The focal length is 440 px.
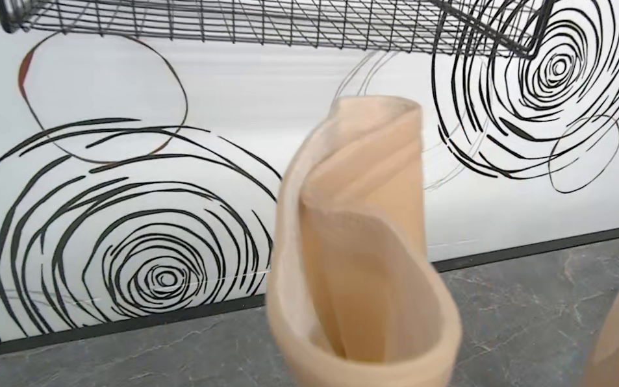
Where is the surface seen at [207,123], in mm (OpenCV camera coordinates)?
(-92, -63, 439)

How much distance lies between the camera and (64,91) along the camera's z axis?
0.403 meters

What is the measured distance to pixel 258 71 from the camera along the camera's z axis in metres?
0.423

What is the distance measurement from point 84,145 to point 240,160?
13.3 cm

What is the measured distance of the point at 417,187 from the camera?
0.146m

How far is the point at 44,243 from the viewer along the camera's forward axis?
1.521ft

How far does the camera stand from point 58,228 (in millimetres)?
459

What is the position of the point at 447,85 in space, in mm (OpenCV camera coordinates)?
(157, -113, 468)

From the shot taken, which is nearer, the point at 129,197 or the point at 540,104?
the point at 129,197

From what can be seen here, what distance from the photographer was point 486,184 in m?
0.550

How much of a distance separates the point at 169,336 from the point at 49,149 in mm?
196

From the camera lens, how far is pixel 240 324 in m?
0.480

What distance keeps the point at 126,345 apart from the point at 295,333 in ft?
1.456

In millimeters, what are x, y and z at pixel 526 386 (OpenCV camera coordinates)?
(220, 183, 412)

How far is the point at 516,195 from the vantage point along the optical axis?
1.866 feet

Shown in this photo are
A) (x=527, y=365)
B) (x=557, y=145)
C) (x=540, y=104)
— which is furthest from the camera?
(x=557, y=145)

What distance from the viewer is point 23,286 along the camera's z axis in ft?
1.568

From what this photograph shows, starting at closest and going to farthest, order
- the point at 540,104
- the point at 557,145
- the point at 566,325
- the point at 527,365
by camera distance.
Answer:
the point at 527,365 < the point at 566,325 < the point at 540,104 < the point at 557,145

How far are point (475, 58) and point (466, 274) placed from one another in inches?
9.98

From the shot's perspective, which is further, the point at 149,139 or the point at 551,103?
the point at 551,103

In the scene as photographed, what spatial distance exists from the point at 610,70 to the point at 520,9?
174 mm

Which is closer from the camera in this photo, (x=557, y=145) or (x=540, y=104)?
(x=540, y=104)

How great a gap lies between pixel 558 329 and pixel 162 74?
1.588ft
